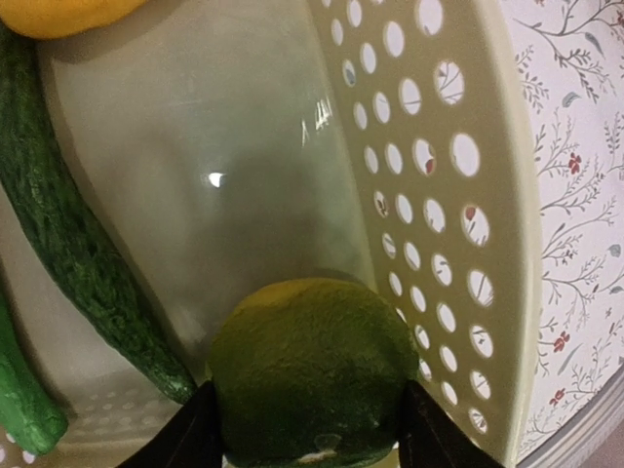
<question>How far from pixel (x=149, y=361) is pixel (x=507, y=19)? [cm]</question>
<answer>About 22.9 centimetres apart.</answer>
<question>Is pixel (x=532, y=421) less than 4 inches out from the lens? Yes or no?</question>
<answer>No.</answer>
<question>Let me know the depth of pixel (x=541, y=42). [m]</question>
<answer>It's about 0.136 metres away.</answer>
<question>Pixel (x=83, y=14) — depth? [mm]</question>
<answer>About 71 millimetres.</answer>
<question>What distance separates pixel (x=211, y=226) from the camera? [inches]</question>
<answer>Roughly 4.7 inches from the viewpoint.</answer>
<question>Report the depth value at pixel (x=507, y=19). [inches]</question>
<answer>The depth is 5.1 inches.</answer>
